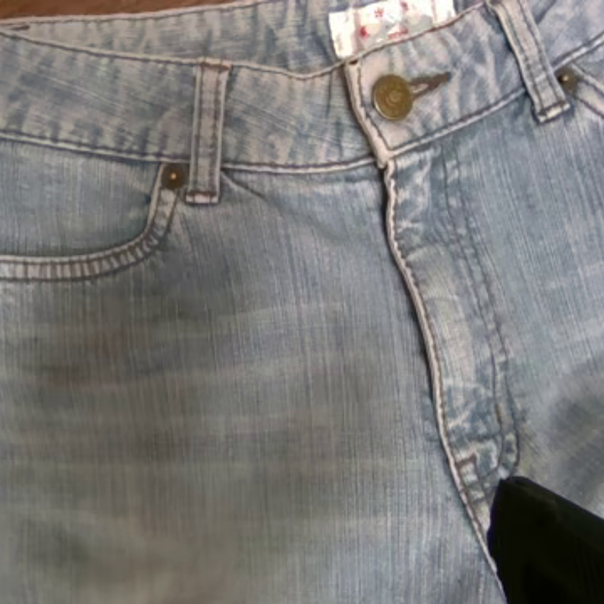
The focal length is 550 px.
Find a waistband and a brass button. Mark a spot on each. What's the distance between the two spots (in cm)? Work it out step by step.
Waistband: at (74, 83), depth ≈ 22.6 cm
Brass button: at (391, 93), depth ≈ 22.0 cm
Gap in the image plane ≈ 13.0 cm
Depth gap = 22.6 − 22.0 = 0.6 cm
Total distance = √(gap in the image plane² + depth gap²) = √(13.0² + 0.6²) = 13.0 cm
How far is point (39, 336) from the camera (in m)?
0.236
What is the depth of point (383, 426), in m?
0.231
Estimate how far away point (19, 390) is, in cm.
23.9
